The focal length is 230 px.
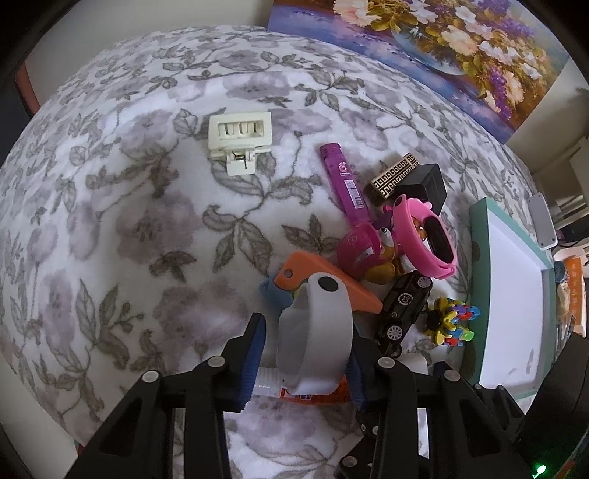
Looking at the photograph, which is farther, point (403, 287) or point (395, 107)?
point (395, 107)

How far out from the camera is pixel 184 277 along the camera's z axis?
0.143m

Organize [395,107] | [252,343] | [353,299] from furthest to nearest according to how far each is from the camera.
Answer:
[395,107], [353,299], [252,343]

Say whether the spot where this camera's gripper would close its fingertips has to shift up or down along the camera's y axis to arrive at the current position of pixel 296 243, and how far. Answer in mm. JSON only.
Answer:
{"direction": "up", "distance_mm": 46}

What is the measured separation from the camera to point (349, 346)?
0.086 meters

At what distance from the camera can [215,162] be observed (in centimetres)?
17.0

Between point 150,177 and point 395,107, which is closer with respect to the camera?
point 150,177

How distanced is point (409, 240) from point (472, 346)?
13.8 cm

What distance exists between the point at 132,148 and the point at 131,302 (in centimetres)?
15.0

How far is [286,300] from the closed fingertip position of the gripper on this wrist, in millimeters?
13

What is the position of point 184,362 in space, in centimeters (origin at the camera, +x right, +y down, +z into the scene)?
(-7.7, 6.9, 12.7)

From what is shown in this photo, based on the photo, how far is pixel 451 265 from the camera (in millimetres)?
134

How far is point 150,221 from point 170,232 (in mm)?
22

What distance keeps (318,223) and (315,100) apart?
160mm

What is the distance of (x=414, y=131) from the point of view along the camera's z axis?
228 mm

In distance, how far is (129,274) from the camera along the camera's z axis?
13.4 cm

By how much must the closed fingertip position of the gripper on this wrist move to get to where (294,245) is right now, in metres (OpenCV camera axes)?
(-0.002, -0.045, 0.033)

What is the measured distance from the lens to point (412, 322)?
142 mm

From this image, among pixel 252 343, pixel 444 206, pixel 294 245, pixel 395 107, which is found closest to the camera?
pixel 252 343

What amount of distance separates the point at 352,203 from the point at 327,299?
0.102m

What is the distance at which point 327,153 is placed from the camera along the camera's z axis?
18.2 cm

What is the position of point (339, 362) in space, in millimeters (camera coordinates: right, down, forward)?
(17, 42, 85)

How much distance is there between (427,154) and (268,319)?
0.258 meters

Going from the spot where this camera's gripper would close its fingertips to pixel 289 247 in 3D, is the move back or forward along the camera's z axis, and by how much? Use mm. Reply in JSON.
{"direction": "forward", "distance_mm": 32}

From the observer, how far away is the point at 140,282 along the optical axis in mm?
135

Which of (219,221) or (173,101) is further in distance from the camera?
(173,101)

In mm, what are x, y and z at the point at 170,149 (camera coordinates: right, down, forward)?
(-117, -100, 165)
